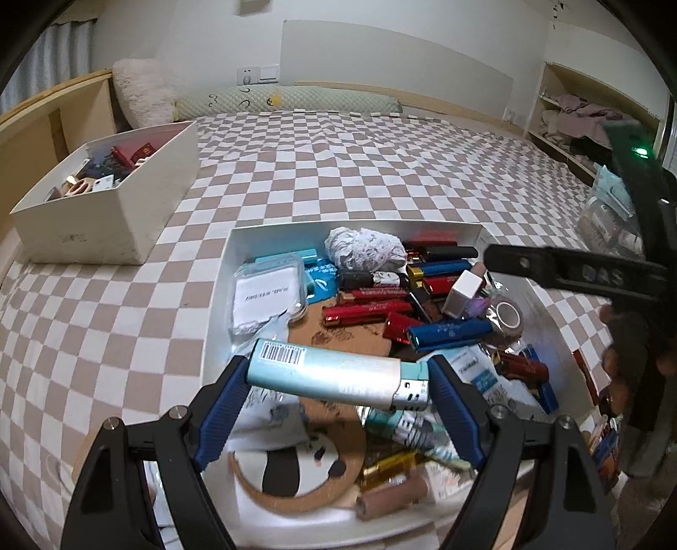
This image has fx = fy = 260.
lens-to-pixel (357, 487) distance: 13.1 cm
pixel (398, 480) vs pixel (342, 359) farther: pixel (398, 480)
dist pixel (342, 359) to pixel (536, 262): 10.8 cm
